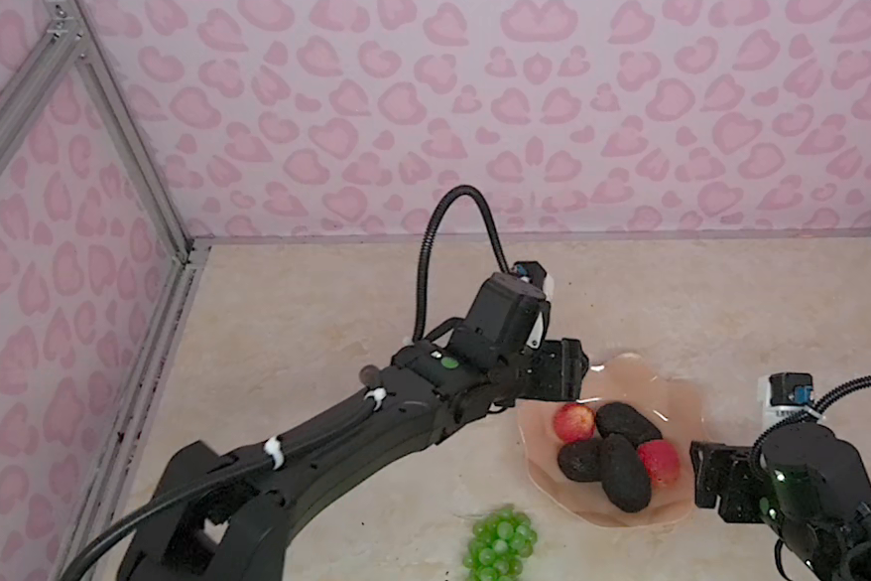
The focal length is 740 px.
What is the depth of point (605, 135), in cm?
112.0
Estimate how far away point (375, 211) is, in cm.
123.2
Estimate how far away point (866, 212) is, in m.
1.242
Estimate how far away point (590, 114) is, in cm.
109.2
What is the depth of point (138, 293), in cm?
116.0
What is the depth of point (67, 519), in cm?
97.5
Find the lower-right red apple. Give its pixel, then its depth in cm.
(663, 464), 90.0 cm
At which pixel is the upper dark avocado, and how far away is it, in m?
(579, 460), 0.916 m
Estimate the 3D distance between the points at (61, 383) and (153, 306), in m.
0.264
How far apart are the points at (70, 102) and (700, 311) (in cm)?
93.5
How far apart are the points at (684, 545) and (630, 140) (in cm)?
58.8
